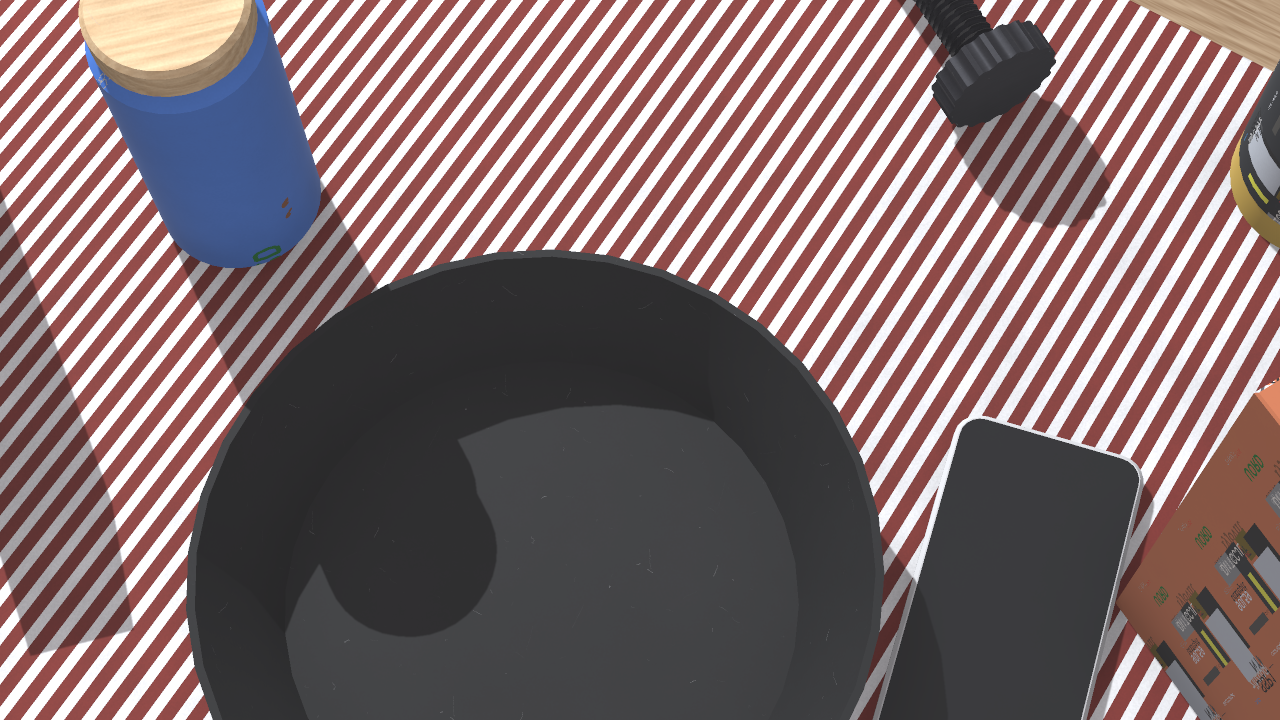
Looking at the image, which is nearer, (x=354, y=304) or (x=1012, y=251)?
(x=354, y=304)

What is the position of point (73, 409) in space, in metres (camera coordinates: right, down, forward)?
(-0.215, 0.019, 0.801)

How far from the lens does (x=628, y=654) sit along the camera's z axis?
75.6 cm

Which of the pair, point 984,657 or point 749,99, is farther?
point 749,99

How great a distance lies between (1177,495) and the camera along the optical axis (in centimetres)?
78.2

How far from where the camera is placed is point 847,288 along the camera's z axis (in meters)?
0.817

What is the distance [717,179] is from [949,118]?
0.094 metres

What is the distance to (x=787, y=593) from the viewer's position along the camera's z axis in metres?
0.764

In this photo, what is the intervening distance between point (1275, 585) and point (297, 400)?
345 millimetres

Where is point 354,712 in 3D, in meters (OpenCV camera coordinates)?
(-0.101, 0.125, 0.749)

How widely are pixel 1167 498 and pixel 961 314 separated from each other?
10.4cm

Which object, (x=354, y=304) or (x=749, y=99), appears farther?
(x=749, y=99)

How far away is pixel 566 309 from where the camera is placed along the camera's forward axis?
2.582ft

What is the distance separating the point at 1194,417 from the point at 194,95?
0.384 m

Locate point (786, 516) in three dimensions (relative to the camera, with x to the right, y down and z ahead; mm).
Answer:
(54, 57, 774)

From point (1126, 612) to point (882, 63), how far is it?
0.244 metres

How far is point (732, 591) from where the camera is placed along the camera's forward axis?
76.5 cm

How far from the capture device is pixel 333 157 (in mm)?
843

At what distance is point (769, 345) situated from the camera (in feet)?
2.492

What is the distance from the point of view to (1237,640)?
68.1 centimetres

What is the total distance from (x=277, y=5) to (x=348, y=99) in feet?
0.180
